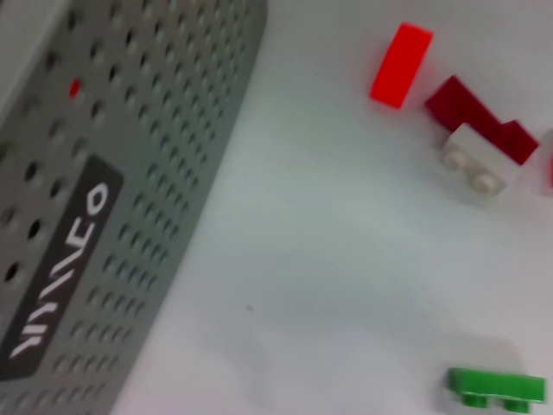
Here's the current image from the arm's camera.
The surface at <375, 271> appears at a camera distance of 23.0 centimetres.
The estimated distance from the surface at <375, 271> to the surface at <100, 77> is 15.0 centimetres.
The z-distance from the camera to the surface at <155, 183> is 16.9 centimetres.
